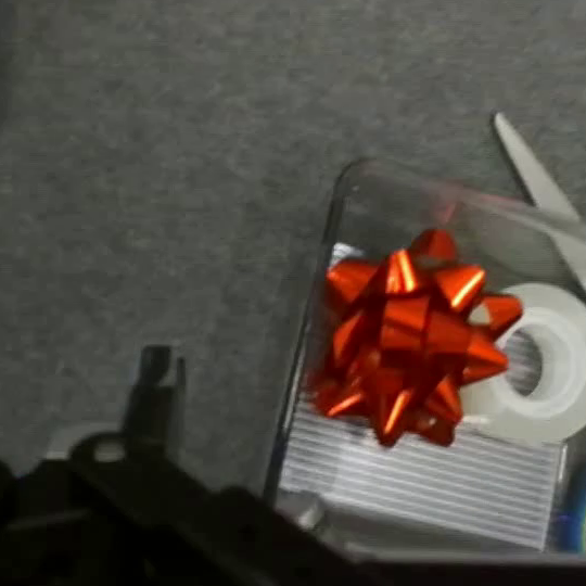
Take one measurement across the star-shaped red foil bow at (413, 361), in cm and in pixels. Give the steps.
Actual size ≈ 6.8 cm
Edge pixels: (403, 434), (433, 228)
Size in pixels = √((433 − 403)² + (434 − 228)²) = 208 px
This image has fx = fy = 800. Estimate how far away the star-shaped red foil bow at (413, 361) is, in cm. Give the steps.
Depth = focal length × actual size / size in pixels = 800 × 6.8 / 208 = 26.2 cm
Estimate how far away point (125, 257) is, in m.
0.263
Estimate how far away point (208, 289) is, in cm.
26.8
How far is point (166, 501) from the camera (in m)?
0.099
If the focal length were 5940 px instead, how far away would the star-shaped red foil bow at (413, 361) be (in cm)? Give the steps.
Depth = focal length × actual size / size in pixels = 5940 × 6.8 / 208 = 194.2 cm
